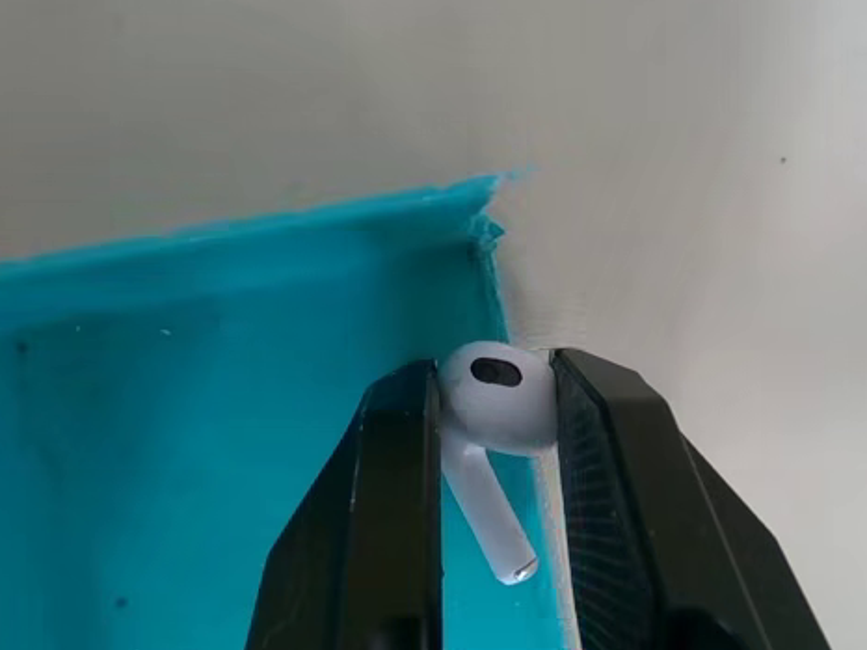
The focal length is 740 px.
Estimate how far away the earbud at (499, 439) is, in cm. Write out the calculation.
Actual size ≈ 3.3 cm
Edge pixels: (495, 340), (505, 584)
Apparent size = √((505 − 495)² + (584 − 340)²) = 244 px
Depth = focal length × actual size / apparent size = 740 × 3.3 / 244 = 10.0 cm
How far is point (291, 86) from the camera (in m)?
0.12
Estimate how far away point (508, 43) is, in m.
0.12
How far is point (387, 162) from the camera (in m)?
0.12
